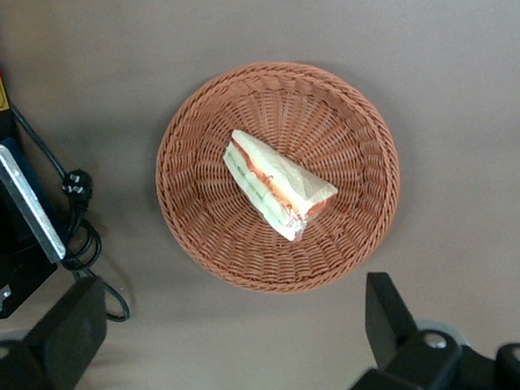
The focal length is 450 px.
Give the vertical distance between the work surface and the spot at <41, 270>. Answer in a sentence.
Its height is 5.9 cm.
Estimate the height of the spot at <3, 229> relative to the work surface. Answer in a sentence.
It's 9.9 cm up.
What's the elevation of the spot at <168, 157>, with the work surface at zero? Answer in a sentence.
Its height is 4.2 cm.
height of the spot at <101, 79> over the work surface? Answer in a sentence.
Its height is 0.0 cm.
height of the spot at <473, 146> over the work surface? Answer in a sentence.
Its height is 0.0 cm.
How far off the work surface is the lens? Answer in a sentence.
The camera is at 56.6 cm.
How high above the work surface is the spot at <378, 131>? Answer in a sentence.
Its height is 4.9 cm.
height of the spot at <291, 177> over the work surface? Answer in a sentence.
It's 7.6 cm up.
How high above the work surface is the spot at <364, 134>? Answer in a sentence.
Its height is 2.9 cm.
